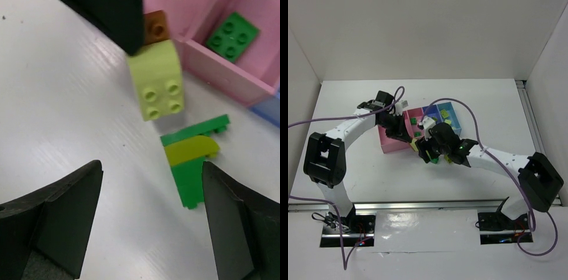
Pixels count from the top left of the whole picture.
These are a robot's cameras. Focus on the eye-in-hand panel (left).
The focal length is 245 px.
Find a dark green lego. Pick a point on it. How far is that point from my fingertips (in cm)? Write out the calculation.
Where the fingertips would meet: at (150, 166), depth ≈ 14.9 cm
Dark green lego: at (233, 32), depth ≈ 22.4 cm
Ahead = object depth − fingertip depth = 22.4 − 14.9 = 7.5 cm
Right of the fingertips ≈ 7.4 cm
Down from the fingertips ≈ -11.4 cm
Distance = √(ahead² + right² + down²) = √(7.5² + 7.4² + (-11.4)²) = 15.5 cm
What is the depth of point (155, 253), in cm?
24.8
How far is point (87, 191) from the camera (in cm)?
12.2
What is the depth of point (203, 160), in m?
0.215
